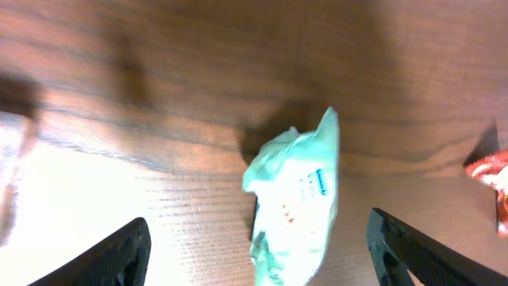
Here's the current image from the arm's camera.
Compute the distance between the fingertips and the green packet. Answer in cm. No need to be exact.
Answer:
Approximately 6cm.
